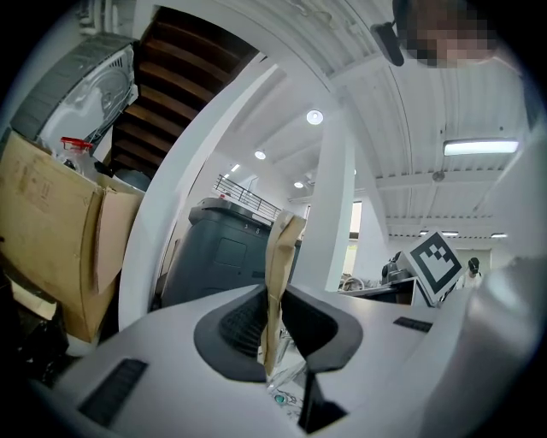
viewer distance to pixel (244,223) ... 66.6 centimetres.
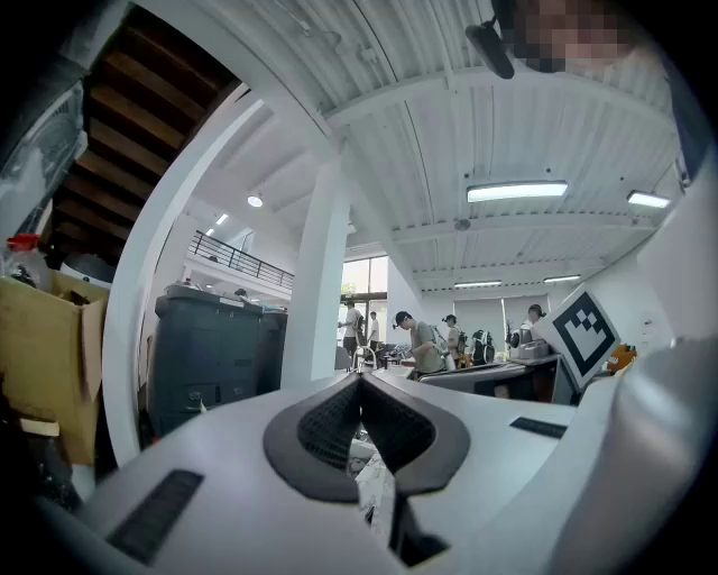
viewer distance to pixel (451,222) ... 224.3 centimetres.
